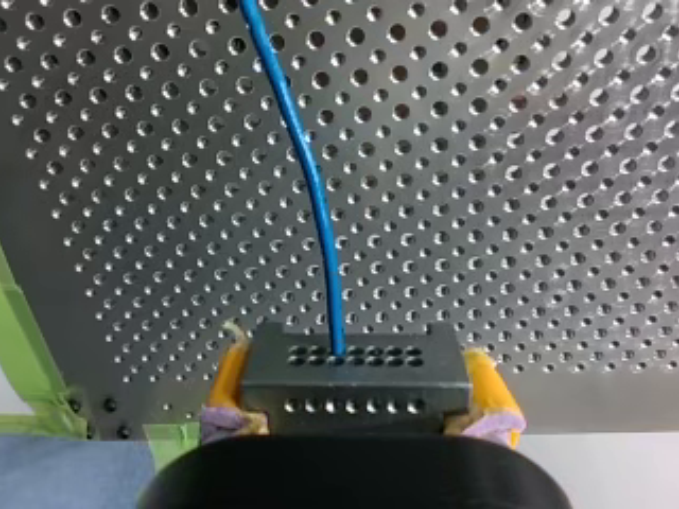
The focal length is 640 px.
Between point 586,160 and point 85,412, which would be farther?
point 85,412

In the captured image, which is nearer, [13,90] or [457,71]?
[457,71]

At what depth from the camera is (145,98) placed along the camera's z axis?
1.136 feet

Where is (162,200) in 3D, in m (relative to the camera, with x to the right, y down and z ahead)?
(-0.105, -0.032, 0.382)

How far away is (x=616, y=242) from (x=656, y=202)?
0.03 meters

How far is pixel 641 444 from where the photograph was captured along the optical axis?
1.558 ft

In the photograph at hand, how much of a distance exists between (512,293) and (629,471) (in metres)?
0.21

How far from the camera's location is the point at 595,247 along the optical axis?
38.0 cm

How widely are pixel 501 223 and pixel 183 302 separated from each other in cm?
21.1

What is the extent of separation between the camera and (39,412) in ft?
1.66

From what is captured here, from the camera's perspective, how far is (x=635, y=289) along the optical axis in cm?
39.4

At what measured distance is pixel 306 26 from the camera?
0.32 m

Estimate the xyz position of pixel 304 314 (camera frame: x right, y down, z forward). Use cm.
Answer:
(-2.3, 4.0, 42.5)

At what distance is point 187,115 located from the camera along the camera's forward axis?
35.0 cm

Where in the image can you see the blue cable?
(315, 191)

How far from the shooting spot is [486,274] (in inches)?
15.67

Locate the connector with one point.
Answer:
[353,367]

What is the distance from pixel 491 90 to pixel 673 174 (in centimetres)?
11.4

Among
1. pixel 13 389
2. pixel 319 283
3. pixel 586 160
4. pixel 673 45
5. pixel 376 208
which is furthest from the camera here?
pixel 13 389
